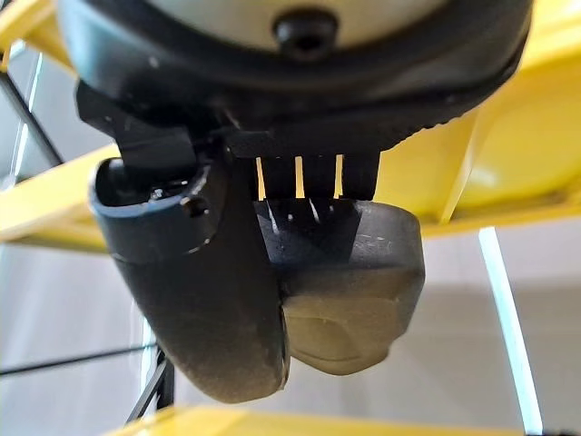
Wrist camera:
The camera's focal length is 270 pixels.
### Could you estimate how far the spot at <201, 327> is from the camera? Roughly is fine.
6 centimeters

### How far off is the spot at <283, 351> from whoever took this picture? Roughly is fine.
8 centimeters

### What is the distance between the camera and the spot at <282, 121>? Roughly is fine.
6 centimeters

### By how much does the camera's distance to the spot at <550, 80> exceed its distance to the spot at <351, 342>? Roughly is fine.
4 centimeters

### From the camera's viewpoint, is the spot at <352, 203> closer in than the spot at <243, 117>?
no

